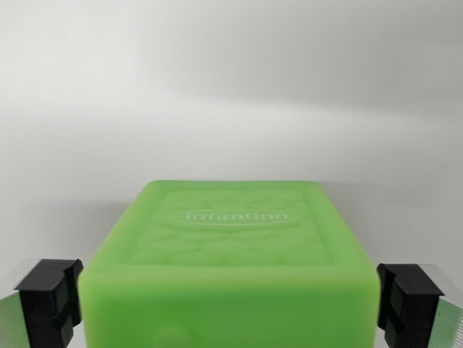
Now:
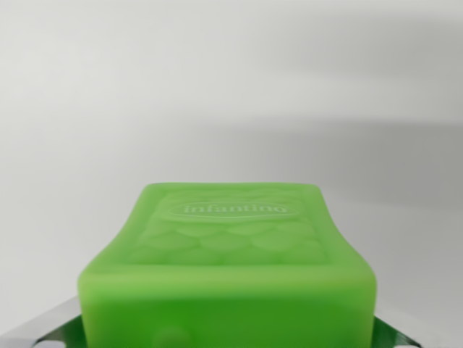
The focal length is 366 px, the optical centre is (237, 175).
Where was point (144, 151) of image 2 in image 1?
[17, 219]
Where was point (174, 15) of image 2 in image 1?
out of view
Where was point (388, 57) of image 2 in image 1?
out of view
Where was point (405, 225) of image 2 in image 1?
out of view
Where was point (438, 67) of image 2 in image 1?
out of view
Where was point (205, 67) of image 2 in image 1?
[148, 20]
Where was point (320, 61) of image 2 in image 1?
[436, 9]
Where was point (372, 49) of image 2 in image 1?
out of view
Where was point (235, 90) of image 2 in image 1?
[224, 79]
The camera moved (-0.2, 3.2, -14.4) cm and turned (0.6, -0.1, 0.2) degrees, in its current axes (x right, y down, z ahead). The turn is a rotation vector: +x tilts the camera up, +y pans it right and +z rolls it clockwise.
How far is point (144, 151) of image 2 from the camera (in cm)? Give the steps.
Match in image 1: (17, 219)
Lens distortion: small
Without the rotation = (17, 219) rotated by (-0.6, 0.1, -0.2) degrees = (18, 224)
Disparity in x = 18 - 144 = -126 px
Pixels from centre = 18 - 237 = -219 px
Depth = (focal length * move right - pixels from centre * move ahead) / disparity = (366 * (-0.2) - (-219) * (-14.4)) / (-126) = (-73.2 - 3153.6) / (-126) = -3226.8 / (-126) = 25.6 cm
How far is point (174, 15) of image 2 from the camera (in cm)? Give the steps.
Match in image 1: out of view, so can't triangulate
Depth ≈ 23.4 cm
